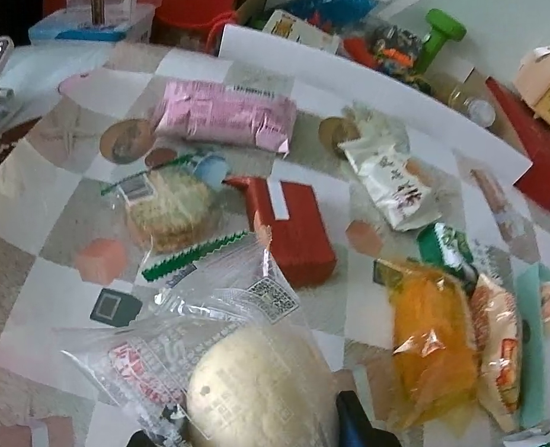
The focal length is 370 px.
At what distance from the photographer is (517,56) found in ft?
1.808

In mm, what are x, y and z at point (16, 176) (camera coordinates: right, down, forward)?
(-156, -39, 185)

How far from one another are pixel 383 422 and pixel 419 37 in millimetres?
622

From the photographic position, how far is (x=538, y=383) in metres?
0.201

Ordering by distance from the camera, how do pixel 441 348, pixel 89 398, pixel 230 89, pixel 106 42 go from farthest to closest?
pixel 106 42 > pixel 230 89 > pixel 441 348 > pixel 89 398

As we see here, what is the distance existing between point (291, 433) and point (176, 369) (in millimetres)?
35

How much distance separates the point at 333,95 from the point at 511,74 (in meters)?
0.512

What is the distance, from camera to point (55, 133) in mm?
223

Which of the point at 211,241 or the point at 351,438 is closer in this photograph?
the point at 351,438

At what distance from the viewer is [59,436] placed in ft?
0.418

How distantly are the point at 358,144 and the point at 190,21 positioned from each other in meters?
0.320

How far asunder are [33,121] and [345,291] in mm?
274

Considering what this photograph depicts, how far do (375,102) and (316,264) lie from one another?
0.860 feet

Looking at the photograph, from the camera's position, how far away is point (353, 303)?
22.0cm

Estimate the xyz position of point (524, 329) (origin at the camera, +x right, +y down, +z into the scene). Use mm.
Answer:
(216, 77, 251)

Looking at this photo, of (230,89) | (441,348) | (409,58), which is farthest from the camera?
(409,58)

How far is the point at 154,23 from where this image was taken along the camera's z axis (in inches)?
17.63

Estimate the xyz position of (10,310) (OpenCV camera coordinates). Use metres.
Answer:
(-0.139, 0.038, 0.152)

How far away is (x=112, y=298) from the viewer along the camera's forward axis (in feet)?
0.584

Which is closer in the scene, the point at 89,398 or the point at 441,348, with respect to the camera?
the point at 89,398

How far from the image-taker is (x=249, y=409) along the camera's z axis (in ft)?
0.269

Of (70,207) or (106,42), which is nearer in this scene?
(70,207)

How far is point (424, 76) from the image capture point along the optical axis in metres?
0.617
